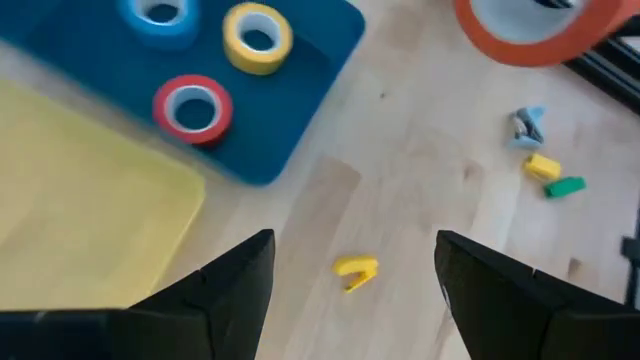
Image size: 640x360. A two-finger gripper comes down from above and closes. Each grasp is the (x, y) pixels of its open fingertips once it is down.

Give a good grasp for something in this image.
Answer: [[145, 125], [242, 106]]

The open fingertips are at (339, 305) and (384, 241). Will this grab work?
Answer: Yes

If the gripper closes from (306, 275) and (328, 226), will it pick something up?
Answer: No

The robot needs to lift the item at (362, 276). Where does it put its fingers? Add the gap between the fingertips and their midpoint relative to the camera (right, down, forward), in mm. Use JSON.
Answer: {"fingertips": [[350, 297], [358, 244]], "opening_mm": 49, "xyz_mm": [30, 83, 308]}

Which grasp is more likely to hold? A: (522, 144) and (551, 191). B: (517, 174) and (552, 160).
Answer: B

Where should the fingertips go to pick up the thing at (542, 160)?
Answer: [[525, 188], [548, 149]]

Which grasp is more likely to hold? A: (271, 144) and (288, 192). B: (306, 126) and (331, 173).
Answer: A

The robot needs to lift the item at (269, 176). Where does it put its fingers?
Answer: [[261, 159], [273, 195]]

